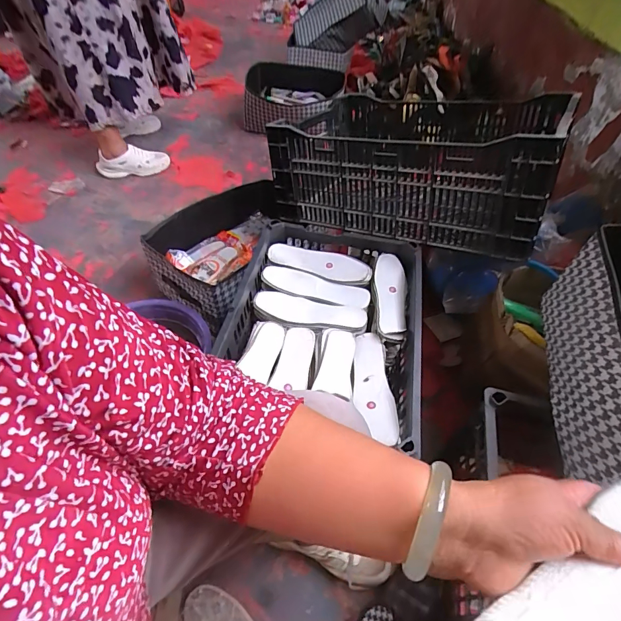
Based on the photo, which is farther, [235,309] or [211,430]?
[235,309]

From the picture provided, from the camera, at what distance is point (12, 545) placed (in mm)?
170

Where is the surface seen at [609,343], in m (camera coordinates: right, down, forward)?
(0.377, 0.042, 0.479)

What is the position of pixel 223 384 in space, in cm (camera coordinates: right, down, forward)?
(-6.9, 5.9, 30.1)

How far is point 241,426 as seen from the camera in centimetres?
28.1

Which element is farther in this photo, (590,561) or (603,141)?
(603,141)

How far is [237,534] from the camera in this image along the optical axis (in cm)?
35.4

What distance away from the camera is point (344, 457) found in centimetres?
26.5

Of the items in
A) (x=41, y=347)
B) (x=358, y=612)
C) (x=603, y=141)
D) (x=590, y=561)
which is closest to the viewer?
(x=41, y=347)

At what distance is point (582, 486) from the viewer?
27.8 cm

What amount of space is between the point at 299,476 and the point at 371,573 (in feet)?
1.703

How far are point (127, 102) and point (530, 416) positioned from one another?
62.44 inches

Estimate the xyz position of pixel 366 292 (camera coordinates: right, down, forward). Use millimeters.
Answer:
(118, -38, 806)

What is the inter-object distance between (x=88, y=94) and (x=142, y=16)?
1.218ft

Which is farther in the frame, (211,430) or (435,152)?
(435,152)

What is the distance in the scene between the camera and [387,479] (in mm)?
253

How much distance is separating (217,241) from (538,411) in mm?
923

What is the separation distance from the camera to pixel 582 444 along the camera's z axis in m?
0.484

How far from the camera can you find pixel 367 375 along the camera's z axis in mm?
679

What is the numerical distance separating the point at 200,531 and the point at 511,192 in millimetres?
703

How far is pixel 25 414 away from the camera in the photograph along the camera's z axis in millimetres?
175

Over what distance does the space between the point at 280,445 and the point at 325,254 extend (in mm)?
634

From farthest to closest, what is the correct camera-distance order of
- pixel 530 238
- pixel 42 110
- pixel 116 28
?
pixel 42 110, pixel 116 28, pixel 530 238
